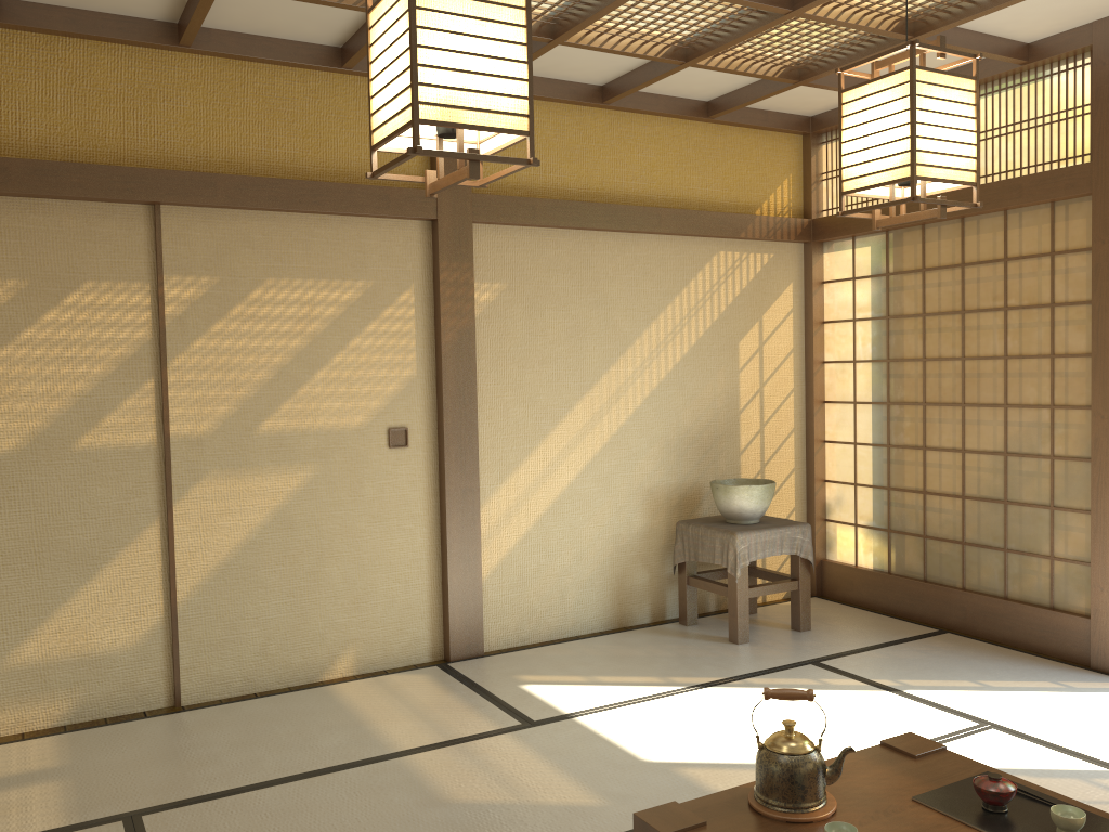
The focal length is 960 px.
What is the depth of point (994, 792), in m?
2.338
